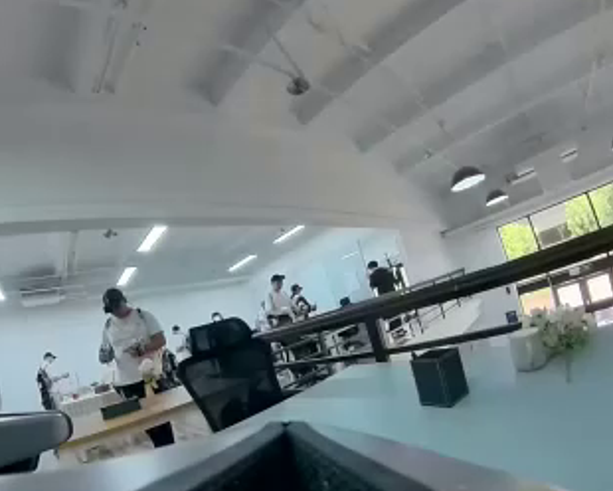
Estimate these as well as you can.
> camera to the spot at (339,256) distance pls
635 cm
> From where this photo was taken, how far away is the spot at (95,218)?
213 cm
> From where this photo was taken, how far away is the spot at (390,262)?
626 cm
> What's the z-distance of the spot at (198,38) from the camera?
256 cm
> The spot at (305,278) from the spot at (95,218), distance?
456 cm
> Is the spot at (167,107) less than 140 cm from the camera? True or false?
false
